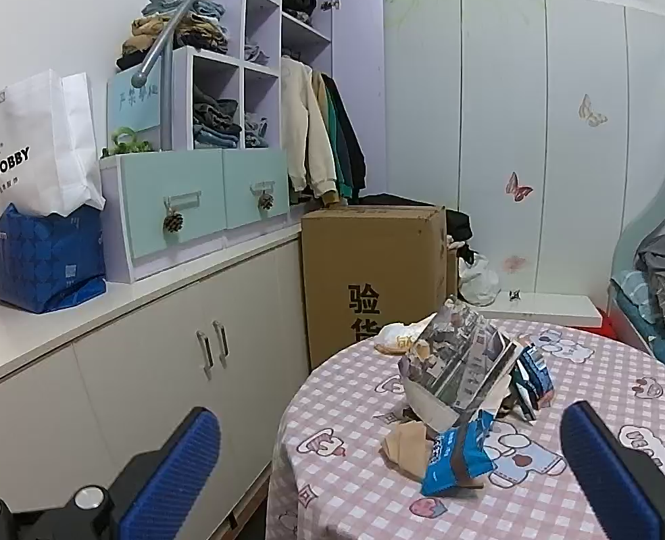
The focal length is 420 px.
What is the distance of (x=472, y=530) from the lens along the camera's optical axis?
28.2cm

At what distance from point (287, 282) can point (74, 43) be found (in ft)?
3.468

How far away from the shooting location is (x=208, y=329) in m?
0.991

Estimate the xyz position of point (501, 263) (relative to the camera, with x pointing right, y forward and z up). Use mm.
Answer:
(786, 1830, 37)

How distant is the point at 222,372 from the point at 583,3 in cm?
209.9

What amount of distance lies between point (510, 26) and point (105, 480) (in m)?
2.160

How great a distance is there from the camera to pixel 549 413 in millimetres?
426

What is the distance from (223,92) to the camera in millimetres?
1223

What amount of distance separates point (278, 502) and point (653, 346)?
4.234 feet

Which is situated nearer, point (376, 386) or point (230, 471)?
point (376, 386)

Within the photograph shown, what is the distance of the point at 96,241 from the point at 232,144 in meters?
0.534

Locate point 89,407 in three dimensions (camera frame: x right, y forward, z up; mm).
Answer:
(-459, 646, -243)

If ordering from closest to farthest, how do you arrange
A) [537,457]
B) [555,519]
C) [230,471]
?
[555,519] → [537,457] → [230,471]

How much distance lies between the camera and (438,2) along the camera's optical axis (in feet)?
5.361

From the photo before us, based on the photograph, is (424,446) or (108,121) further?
(108,121)

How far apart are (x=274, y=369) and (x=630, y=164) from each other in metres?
1.727

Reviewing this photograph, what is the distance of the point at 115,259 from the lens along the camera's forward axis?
885mm

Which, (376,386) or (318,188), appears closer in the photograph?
(376,386)

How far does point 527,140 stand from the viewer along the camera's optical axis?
1.652 m

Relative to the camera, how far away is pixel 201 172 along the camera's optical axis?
1.068 meters

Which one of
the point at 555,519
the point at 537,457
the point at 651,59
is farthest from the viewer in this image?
the point at 651,59

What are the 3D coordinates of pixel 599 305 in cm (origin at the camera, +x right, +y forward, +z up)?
(125.9, 168.0, -16.1)

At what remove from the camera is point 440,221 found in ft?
4.617
